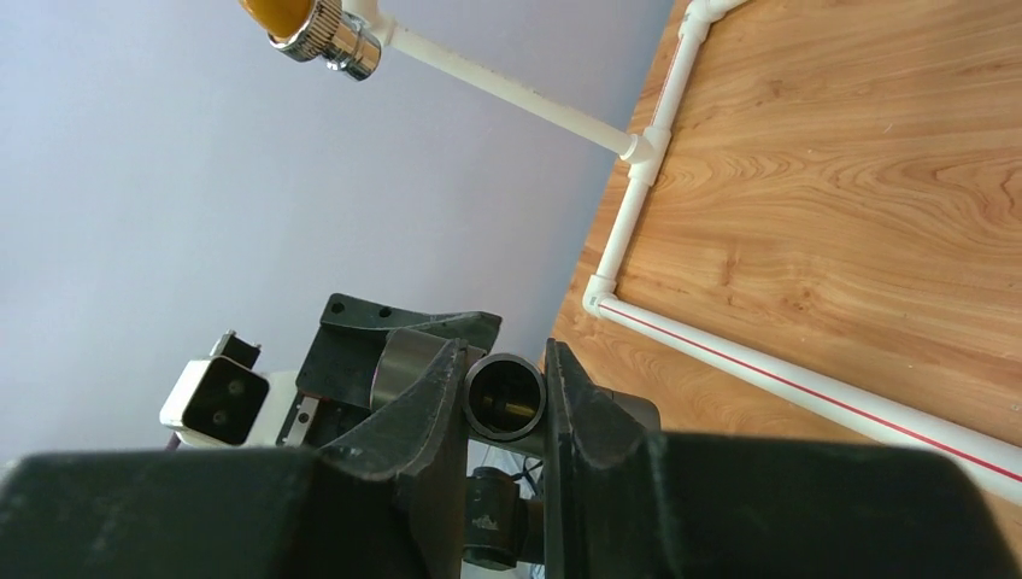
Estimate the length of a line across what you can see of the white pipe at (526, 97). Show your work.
Real size ≈ 31.9 cm
Endpoints: (392, 32), (646, 155)
Apparent size = √((646 - 392)² + (155 - 32)²) = 282 px
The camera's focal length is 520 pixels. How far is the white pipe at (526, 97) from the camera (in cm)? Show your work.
Distance from the camera = focal length · real size / apparent size = 520 · 31.9 / 282 = 58.8 cm
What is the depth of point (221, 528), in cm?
3.1
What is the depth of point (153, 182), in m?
0.68
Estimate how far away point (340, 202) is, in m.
0.74
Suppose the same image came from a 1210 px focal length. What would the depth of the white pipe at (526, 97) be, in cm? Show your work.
Distance from the camera = focal length · real size / apparent size = 1210 · 31.9 / 282 = 136.9 cm
